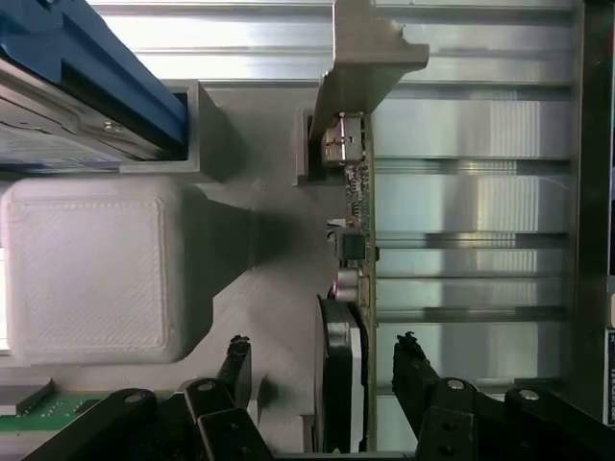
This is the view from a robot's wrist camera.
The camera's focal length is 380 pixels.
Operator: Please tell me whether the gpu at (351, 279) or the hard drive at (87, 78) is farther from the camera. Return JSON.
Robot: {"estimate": "gpu"}
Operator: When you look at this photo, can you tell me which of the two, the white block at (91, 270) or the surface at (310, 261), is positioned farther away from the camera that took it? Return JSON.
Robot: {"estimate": "surface at (310, 261)"}
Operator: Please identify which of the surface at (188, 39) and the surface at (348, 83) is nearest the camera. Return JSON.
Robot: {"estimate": "surface at (348, 83)"}
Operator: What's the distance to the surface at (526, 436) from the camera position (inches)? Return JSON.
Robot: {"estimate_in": 3.4}
